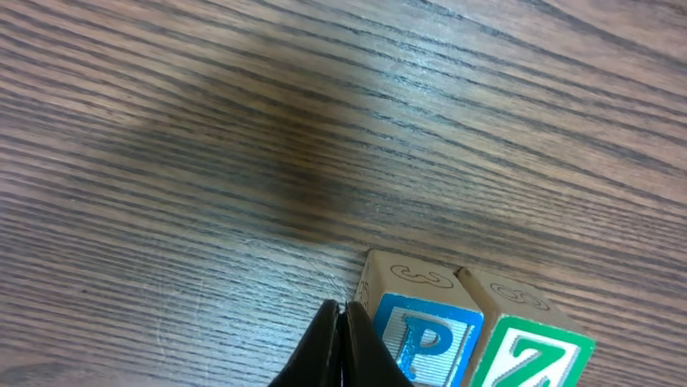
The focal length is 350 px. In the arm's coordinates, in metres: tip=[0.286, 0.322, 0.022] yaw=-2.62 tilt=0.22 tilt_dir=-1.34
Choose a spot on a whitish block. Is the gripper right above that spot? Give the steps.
Whitish block: pixel (425, 315)
Going straight down, the gripper lands at: (335, 273)
Error right in the picture ≈ 0.023 m
Error up in the picture ≈ 0.002 m
Picture right, in the arm's axes = (cos(yaw), sin(yaw)) = (cos(-2.62), sin(-2.62)) = (-0.867, -0.498)
Picture up, in the arm's axes = (-sin(yaw), cos(yaw)) = (0.498, -0.867)
Move = error right × picture right + error up × picture up = 0.023 × (-0.867, -0.498) + 0.002 × (0.498, -0.867) = (-0.019, -0.013) m
New position = tip + move = (0.286, 0.322) + (-0.019, -0.013) = (0.267, 0.309) m
Distance to move = √((-0.019)² + (-0.013)²) = 0.023 m
Lined up (within 0.02 m)? 0.023 ≥ 0.02, so no
